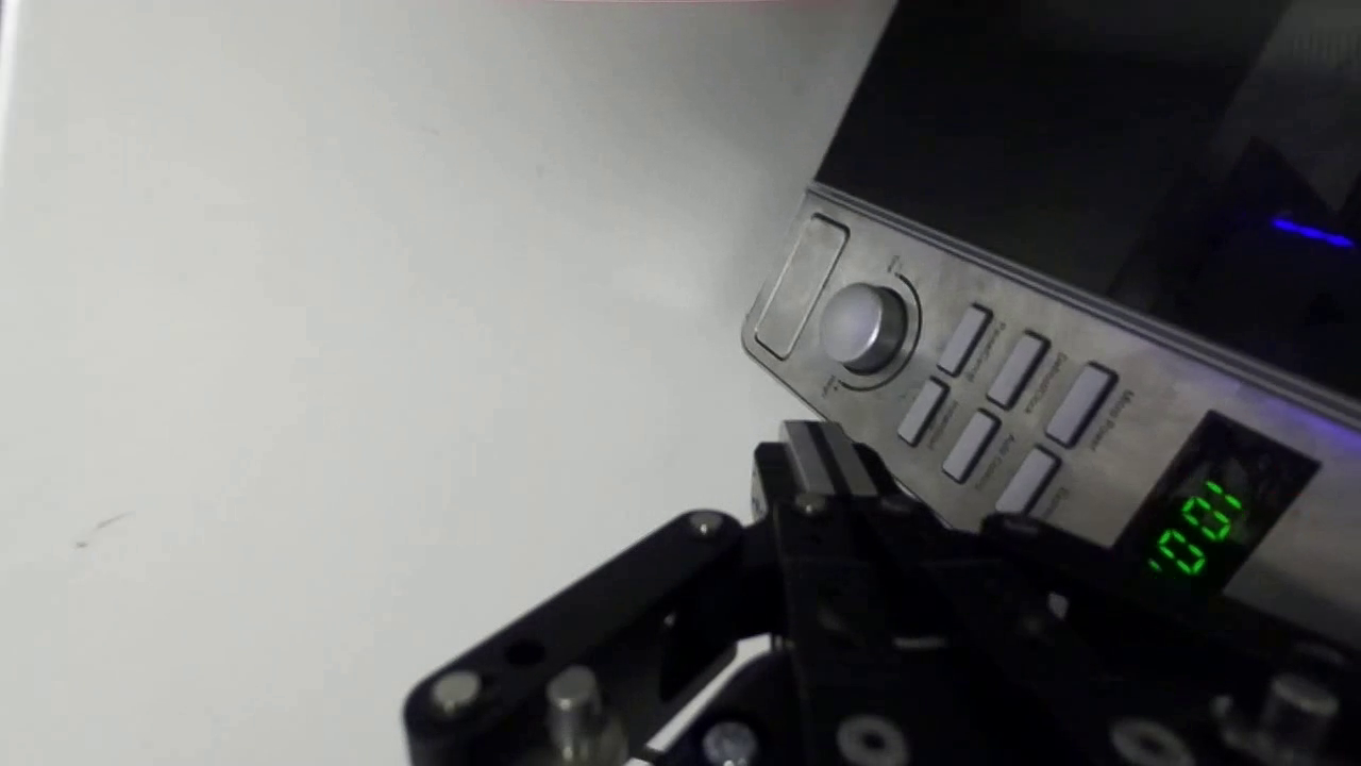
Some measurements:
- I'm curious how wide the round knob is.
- 3.2 centimetres
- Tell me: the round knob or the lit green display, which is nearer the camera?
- the lit green display
